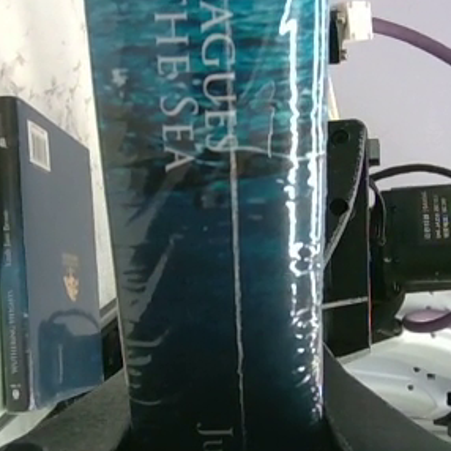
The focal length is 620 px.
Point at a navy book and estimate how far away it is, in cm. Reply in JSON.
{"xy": [49, 301], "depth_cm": 45.6}
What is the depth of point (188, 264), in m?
0.076
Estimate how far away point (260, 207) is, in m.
0.074
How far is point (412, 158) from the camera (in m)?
0.792
